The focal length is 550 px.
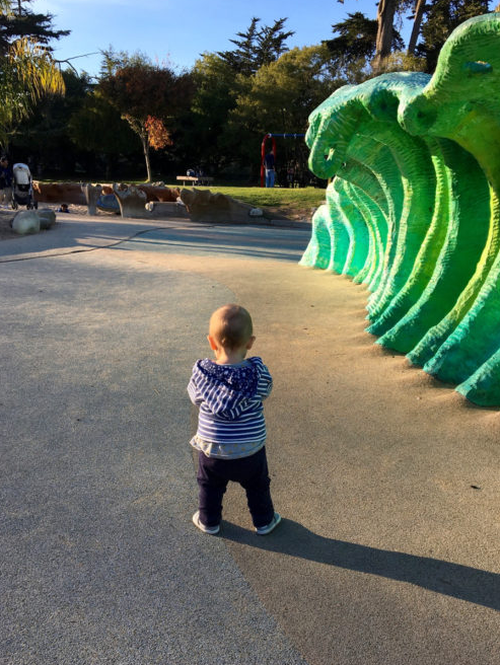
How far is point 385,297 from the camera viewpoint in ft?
16.5

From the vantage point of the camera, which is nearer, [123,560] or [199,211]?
[123,560]

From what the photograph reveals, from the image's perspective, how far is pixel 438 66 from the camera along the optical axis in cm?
309

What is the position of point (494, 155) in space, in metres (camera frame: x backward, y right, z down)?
(-3.58, 1.62, -1.18)

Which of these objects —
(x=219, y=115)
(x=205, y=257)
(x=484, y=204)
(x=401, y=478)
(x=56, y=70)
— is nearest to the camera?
(x=401, y=478)

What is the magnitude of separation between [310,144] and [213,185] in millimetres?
26712

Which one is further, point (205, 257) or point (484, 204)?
point (205, 257)

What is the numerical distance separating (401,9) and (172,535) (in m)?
29.5

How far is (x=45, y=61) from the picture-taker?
1318 centimetres

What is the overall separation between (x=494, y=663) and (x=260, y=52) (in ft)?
169

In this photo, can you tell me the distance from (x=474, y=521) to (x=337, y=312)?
3616mm

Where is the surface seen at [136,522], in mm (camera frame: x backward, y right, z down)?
(-2393, -492, 825)

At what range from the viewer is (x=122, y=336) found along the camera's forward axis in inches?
200

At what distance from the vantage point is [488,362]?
3354mm

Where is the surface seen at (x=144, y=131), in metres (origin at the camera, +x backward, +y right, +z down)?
(-29.39, -5.68, -10.86)

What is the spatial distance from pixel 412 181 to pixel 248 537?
3418mm

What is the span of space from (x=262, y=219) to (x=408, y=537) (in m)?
16.4

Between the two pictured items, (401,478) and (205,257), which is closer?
(401,478)

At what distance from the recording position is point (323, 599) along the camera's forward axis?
1967 mm

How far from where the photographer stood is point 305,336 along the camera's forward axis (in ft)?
16.7

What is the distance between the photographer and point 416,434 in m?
3.17

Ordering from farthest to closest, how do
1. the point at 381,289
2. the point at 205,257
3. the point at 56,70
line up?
the point at 56,70 → the point at 205,257 → the point at 381,289

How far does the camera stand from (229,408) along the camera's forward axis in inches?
86.6
